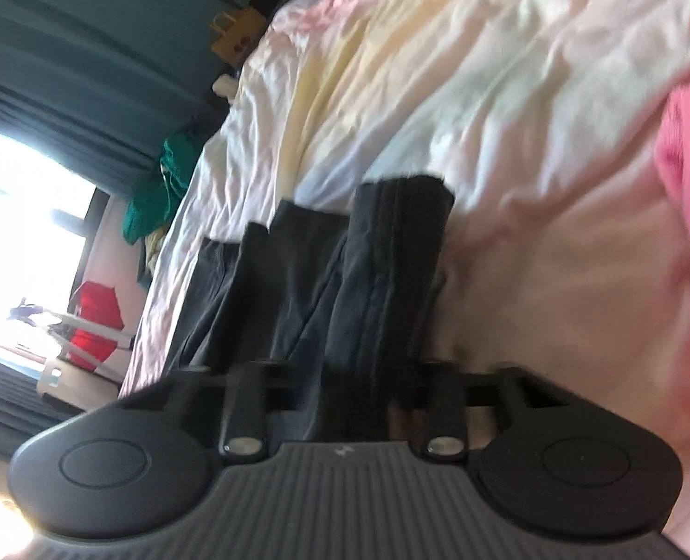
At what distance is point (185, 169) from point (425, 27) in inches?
46.83

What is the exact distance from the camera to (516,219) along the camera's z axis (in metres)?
0.15

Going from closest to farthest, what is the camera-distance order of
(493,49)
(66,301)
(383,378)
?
(383,378)
(493,49)
(66,301)

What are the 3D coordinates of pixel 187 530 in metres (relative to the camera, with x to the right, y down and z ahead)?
(-0.023, 0.037, 0.037)

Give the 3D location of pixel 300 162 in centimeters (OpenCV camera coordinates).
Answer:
(-4.9, -12.9, 36.3)

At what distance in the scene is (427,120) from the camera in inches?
9.18

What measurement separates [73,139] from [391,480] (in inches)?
73.10

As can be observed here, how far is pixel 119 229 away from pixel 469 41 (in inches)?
72.00

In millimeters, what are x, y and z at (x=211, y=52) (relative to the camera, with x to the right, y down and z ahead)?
(-696, -1171, 1409)

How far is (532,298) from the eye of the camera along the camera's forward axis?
0.432 ft

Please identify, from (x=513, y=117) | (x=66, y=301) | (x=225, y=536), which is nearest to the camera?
(x=225, y=536)

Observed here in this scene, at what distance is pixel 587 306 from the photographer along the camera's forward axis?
0.366ft

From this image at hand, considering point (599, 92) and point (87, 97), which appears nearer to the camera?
point (599, 92)

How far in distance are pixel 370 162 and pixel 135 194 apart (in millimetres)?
1533

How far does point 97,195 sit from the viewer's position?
1.47 meters

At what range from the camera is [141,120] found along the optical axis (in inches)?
52.89

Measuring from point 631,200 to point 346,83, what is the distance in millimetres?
327

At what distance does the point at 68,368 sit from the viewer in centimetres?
106.4

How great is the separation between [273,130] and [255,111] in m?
0.10

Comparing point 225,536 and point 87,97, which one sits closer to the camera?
point 225,536

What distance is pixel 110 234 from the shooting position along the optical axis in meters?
1.50

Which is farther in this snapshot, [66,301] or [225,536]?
[66,301]

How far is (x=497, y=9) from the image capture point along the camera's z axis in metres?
0.19
